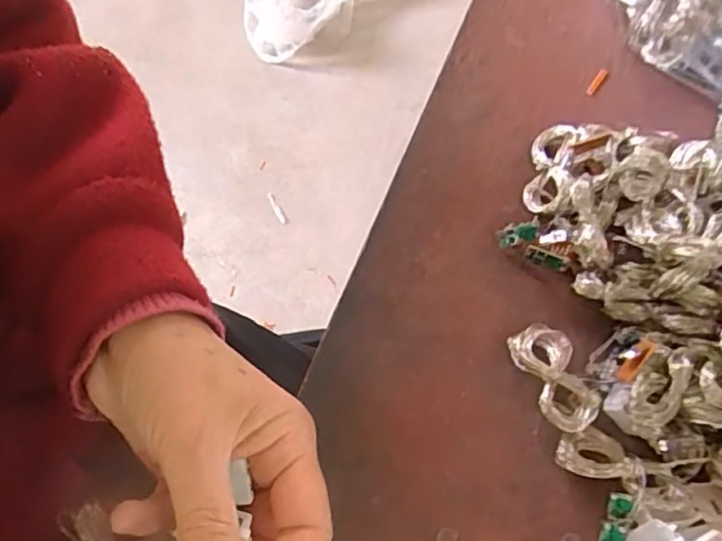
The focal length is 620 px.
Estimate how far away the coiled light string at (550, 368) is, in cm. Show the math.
Endpoints: (525, 328), (585, 430)
Physical size ≈ 6.0 cm
Size in pixels = √((585 − 525)² + (430 − 328)²) = 118 px
Depth = focal length × physical size ÷ size in pixels = 620 × 6.0 ÷ 118 = 31.5 cm
